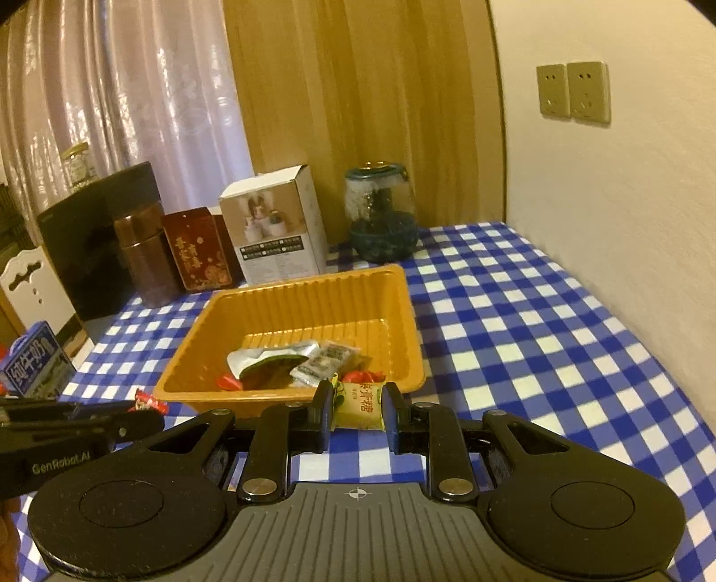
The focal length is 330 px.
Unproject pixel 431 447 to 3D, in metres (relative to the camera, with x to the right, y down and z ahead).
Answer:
(0.017, 0.031, 0.071)

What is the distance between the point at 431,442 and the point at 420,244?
0.592 meters

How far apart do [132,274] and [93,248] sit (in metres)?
0.317

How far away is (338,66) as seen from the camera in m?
0.493

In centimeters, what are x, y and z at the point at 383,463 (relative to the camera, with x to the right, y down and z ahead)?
(2.4, 13.5, 27.5)

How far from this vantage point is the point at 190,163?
51.36 inches

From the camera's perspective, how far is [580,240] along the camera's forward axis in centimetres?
43.1

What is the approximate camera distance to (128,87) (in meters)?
1.046

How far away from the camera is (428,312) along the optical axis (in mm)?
452

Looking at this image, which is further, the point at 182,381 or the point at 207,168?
the point at 207,168

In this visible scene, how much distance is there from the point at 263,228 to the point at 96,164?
1465 mm

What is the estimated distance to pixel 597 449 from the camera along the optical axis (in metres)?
0.229

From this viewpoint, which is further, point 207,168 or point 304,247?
point 207,168

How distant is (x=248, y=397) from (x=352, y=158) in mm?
490

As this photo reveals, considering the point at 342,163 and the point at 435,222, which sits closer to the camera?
the point at 342,163

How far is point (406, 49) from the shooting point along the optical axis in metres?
0.480

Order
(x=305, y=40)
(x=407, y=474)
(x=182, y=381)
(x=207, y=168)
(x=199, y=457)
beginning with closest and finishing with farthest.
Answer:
1. (x=199, y=457)
2. (x=407, y=474)
3. (x=182, y=381)
4. (x=305, y=40)
5. (x=207, y=168)

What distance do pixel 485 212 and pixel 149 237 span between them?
2.260ft

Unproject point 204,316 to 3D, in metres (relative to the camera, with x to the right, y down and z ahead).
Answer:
(-0.205, 0.009, 0.418)

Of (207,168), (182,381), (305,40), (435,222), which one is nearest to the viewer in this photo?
(182,381)

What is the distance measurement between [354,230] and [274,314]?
0.216 meters

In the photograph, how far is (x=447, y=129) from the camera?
57.1 centimetres

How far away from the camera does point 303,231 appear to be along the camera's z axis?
0.516m
